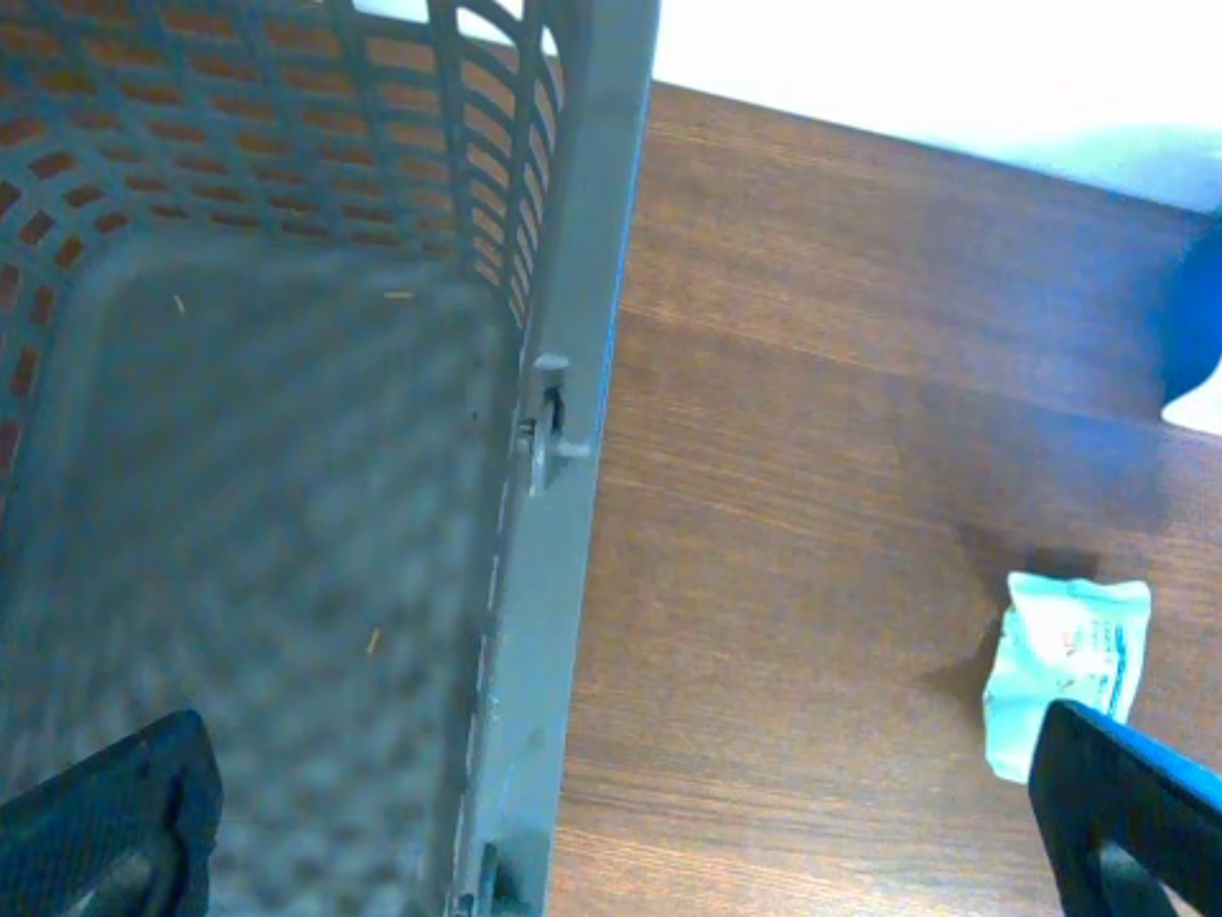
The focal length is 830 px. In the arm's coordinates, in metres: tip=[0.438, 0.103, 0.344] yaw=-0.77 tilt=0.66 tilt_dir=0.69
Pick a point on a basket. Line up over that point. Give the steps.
Basket: pixel (225, 227)
Going straight down, the gripper lands at: (571, 654)
Error right in the picture ≈ -0.190 m
Error up in the picture ≈ 0.219 m
Picture right, in the arm's axes = (cos(yaw), sin(yaw)) = (cos(-0.77), sin(-0.77)) = (0.718, -0.696)
Picture up, in the arm's axes = (-sin(yaw), cos(yaw)) = (0.696, 0.718)
Move = error right × picture right + error up × picture up = -0.190 × (0.718, -0.696) + 0.219 × (0.696, 0.718) = (0.016, 0.289) m
Target = tip + move = (0.438, 0.103) + (0.016, 0.289) = (0.454, 0.392) m
Length of the move = √(0.016² + 0.289²) = 0.289 m
Already lined up (within 0.02 m)? 0.289 ≥ 0.02, so no
